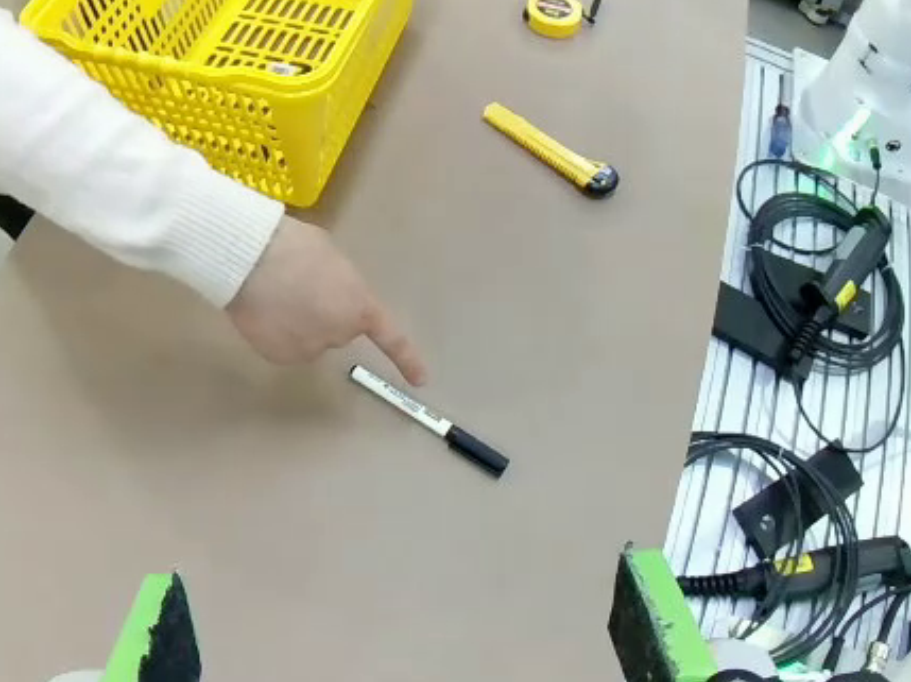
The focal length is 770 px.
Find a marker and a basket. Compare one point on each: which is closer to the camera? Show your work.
Marker: at (470, 447), depth ≈ 55.0 cm
Basket: at (238, 7), depth ≈ 76.7 cm
Depths: 55.0 < 76.7
Closer: marker
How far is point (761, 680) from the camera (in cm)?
9.8
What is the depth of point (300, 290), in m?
0.46
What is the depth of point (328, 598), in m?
0.51
